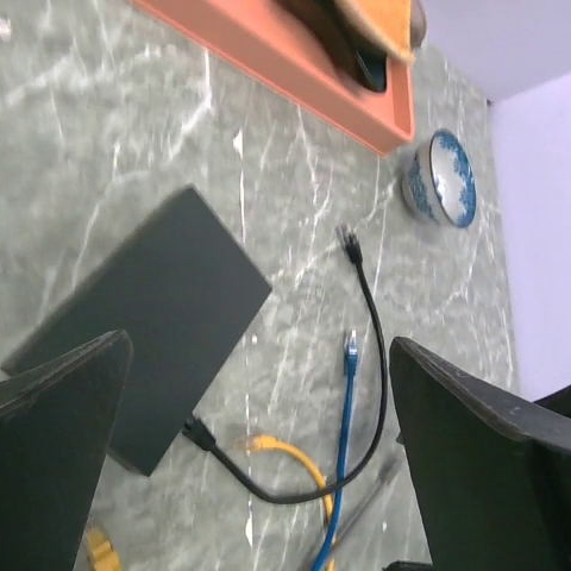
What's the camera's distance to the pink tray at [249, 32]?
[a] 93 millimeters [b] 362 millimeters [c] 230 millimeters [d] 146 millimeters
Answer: b
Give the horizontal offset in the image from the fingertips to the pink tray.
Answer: 19 millimeters to the left
